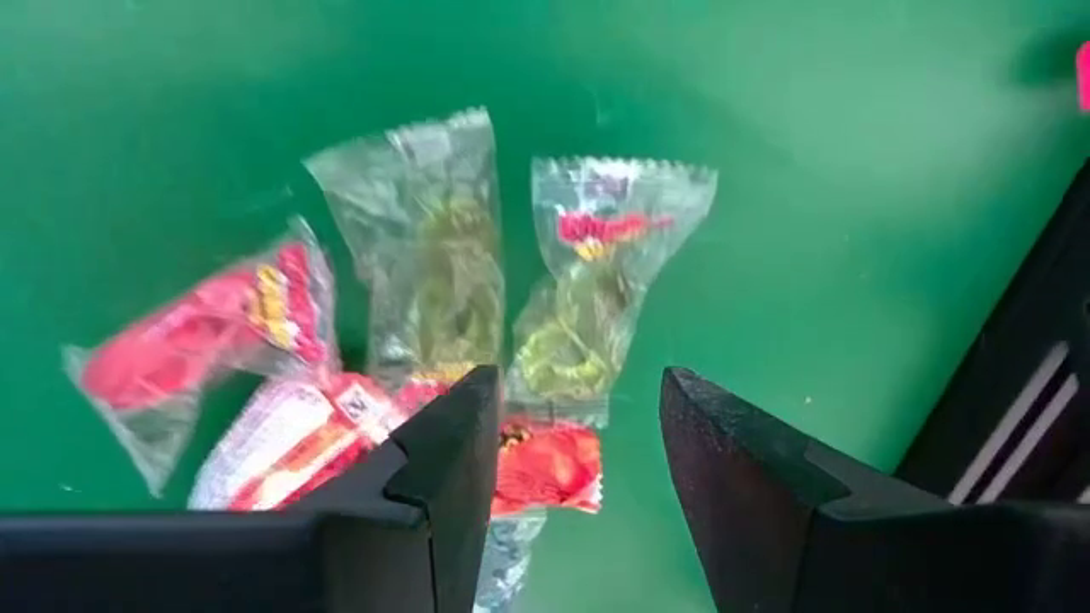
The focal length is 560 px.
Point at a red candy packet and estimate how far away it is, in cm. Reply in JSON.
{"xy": [247, 322], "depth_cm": 12.2}
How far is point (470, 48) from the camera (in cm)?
11.0
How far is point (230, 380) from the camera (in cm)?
13.8
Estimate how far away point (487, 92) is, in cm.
11.5
